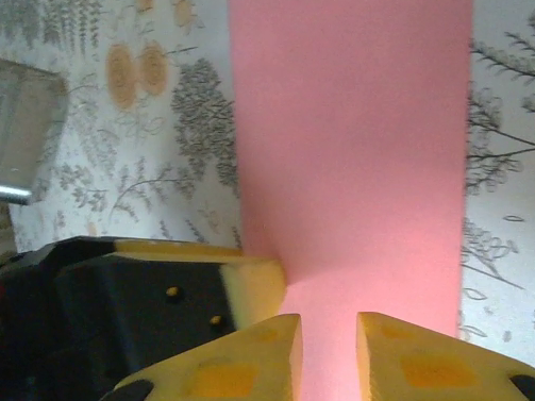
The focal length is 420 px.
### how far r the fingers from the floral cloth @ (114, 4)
It's 0.241 meters.

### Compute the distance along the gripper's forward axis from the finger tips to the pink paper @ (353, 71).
I'd say 0.073 meters.

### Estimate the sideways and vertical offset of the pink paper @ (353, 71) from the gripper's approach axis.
It's 0.009 meters right and 0.044 meters up.

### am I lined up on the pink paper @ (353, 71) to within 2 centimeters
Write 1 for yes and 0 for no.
0

